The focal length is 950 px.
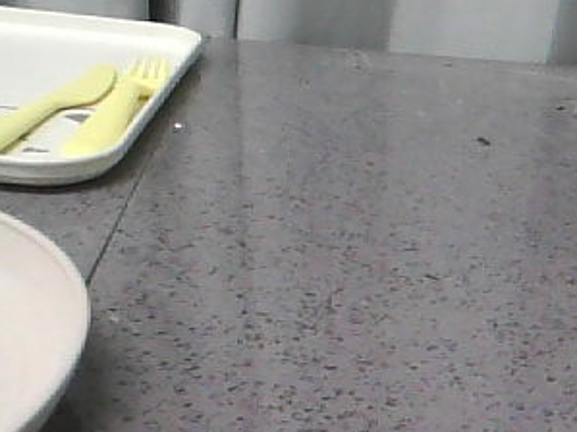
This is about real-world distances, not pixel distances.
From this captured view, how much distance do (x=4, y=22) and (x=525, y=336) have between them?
452 mm

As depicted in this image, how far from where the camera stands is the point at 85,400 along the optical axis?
0.275 meters

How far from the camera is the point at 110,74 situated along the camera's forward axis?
0.551 meters

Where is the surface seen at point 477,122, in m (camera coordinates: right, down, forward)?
(0.110, -0.054, 0.547)

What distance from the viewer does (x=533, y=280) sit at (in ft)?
1.182

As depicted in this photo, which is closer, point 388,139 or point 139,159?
point 139,159

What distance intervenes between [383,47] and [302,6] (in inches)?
2.79

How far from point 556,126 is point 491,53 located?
16.9cm

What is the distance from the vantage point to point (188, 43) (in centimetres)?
62.7

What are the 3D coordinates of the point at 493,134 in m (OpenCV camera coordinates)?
(0.115, -0.046, 0.530)

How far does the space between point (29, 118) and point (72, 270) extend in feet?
0.669

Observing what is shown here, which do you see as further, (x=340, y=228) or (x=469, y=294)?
(x=340, y=228)

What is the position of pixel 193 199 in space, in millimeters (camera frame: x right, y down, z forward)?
(-40, -7, 415)

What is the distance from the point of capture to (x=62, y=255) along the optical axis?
294 mm

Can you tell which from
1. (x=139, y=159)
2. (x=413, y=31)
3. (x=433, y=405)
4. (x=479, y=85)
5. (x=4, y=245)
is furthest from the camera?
(x=413, y=31)

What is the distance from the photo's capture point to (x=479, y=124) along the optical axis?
54.3 cm

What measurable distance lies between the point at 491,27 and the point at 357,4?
99 mm

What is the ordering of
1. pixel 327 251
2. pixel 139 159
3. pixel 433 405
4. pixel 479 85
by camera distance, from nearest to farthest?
pixel 433 405 < pixel 327 251 < pixel 139 159 < pixel 479 85

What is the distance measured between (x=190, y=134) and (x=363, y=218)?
5.04 inches

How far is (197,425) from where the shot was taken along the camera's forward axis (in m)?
0.265

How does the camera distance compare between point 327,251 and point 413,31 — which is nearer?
point 327,251

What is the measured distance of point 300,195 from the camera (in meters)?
0.427

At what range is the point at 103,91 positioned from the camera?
1.726ft
